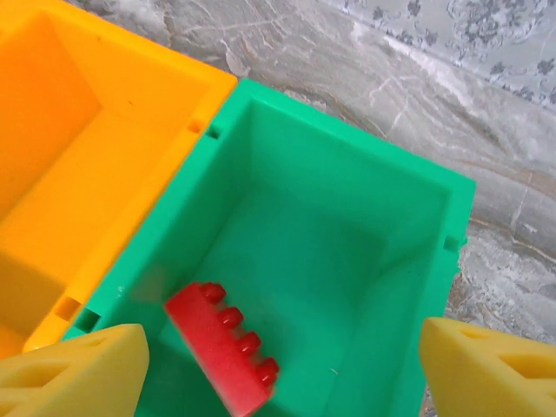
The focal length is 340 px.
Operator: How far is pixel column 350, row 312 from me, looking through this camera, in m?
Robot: ~0.198 m
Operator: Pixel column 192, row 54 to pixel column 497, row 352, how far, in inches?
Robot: ~11.0 in
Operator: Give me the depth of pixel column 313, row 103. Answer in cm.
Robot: ~26.0 cm
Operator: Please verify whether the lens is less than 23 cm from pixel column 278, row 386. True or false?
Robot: true
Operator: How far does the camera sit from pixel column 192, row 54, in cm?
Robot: ~27.1 cm
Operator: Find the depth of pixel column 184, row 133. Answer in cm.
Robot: ~15.1 cm
